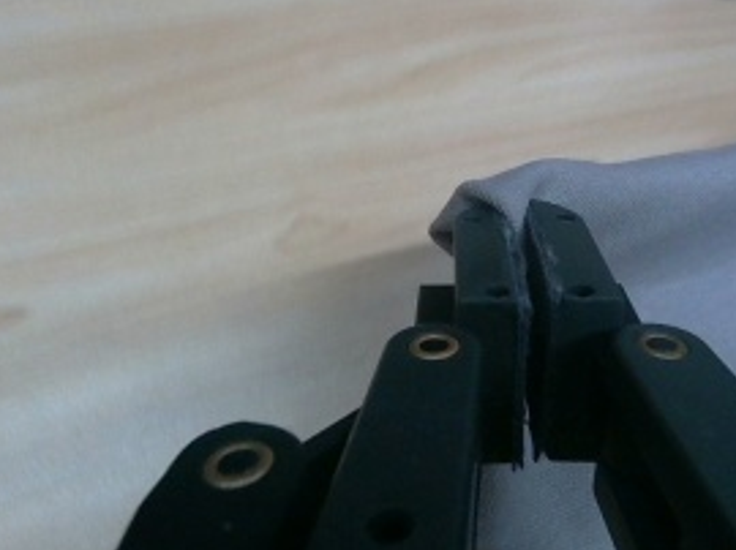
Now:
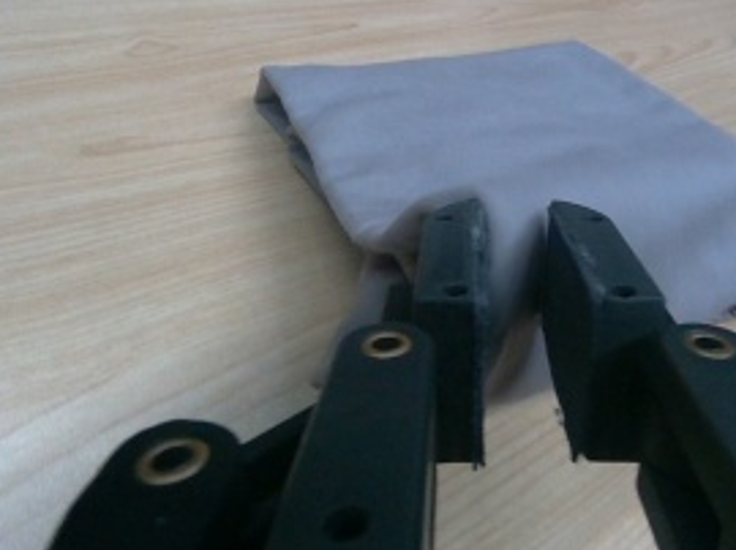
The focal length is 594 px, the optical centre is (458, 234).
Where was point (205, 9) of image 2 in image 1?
[386, 146]
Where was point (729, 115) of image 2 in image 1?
out of view
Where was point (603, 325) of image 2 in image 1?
on the gripper
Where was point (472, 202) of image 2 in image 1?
moved
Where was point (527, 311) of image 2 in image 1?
moved
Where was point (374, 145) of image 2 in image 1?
hidden
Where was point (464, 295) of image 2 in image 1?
on the gripper
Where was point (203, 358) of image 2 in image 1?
out of view
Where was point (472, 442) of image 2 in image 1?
on the gripper
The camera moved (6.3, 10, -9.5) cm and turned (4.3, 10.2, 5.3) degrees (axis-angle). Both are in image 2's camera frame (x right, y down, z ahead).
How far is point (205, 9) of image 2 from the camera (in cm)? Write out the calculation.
Match in image 1: (386, 146)
Lens distortion: small
Without the rotation = (386, 146) rotated by (-4.3, -10.2, -5.3) degrees = (270, 201)
Shift in y = 201 - 9 = 192 px
Pixels from centre = 201 - 234 = -33 px
Depth = (focal length * move down - pixels from centre * move ahead) / shift = (594 * 10 - (-33) * (-9.5)) / 192 = (5940 - 313.5) / 192 = 5626.5 / 192 = 29.3 cm
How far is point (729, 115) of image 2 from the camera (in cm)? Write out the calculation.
Match in image 1: out of view, so can't triangulate
Depth by eye ~ 35.7 cm
